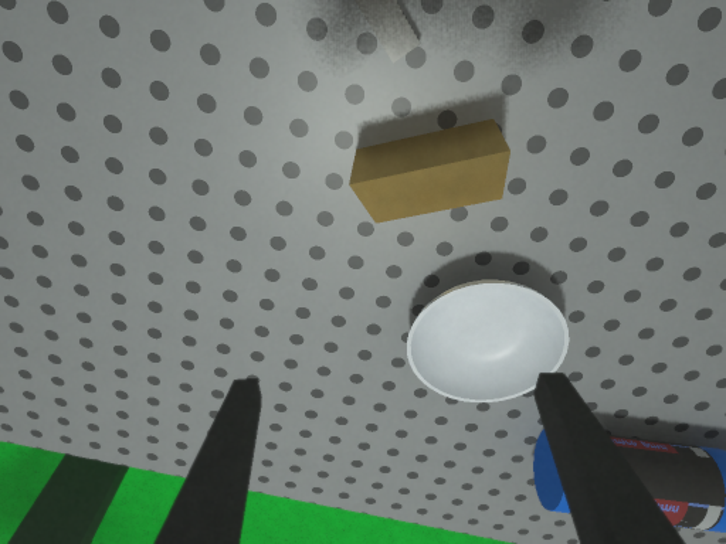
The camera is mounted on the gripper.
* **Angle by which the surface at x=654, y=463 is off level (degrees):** 76
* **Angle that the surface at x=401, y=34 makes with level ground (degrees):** 0
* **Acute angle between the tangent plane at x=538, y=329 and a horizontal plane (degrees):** 37
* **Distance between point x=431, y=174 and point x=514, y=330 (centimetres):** 16.7
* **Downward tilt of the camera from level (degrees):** 56
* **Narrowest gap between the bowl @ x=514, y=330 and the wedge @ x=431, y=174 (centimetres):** 5.1
